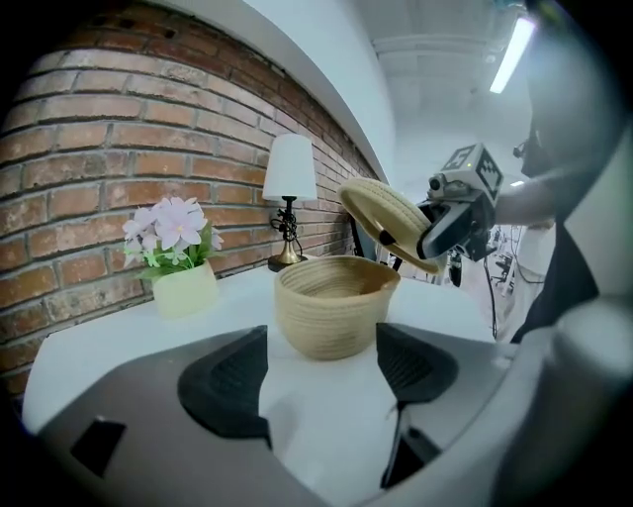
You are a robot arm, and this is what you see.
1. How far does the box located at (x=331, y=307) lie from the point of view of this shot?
150 mm
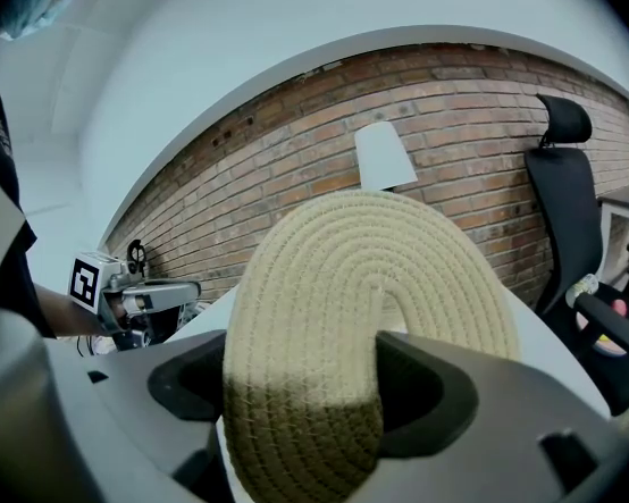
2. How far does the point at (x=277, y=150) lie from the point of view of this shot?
579 mm
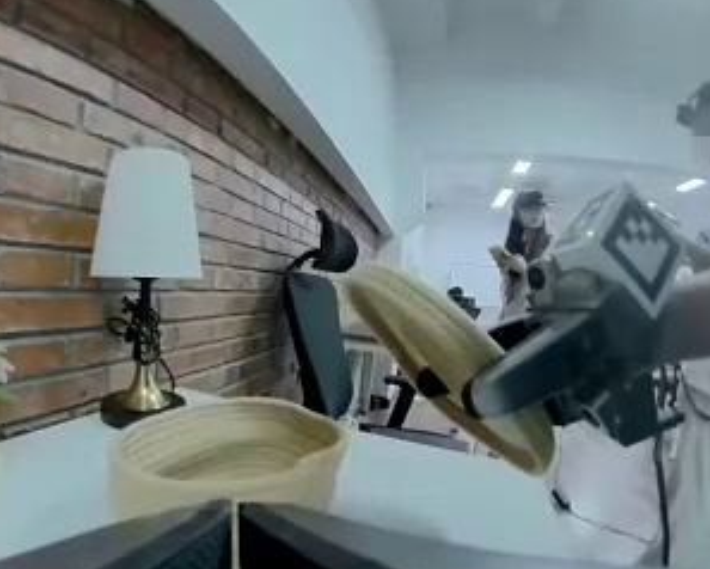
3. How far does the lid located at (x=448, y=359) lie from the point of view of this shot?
236 mm
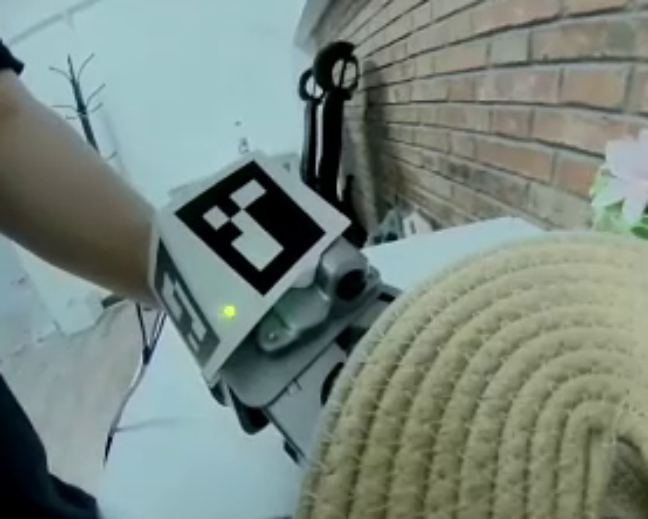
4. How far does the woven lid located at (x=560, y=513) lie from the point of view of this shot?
49 mm
